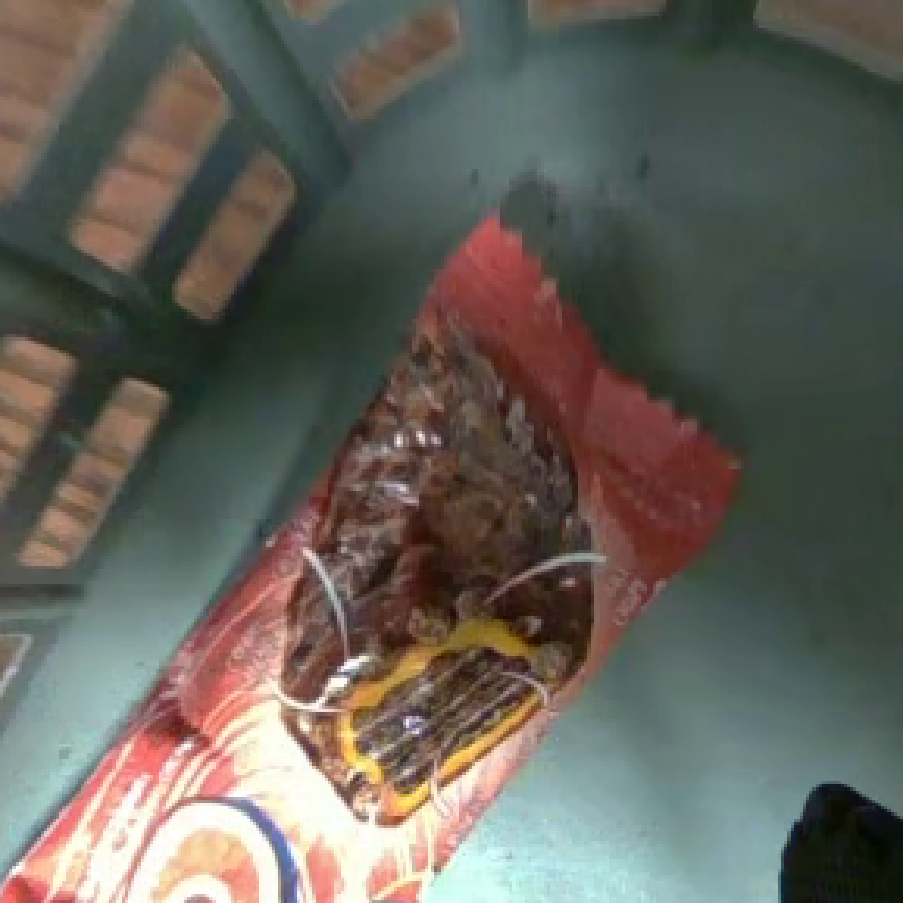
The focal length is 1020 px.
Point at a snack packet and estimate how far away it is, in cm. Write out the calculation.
Location: (517, 501)
Endpoints: (208, 619), (480, 814)
Size in the image = sqrt((480 - 208)**2 + (814 - 619)**2) = 335 px
Physical size ~ 4.3 cm
Distance = focal length * physical size / size in the image = 1020 * 4.3 / 335 = 13.1 cm
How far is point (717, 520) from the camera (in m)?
0.134
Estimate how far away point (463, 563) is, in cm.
12.5
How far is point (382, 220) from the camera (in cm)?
13.7
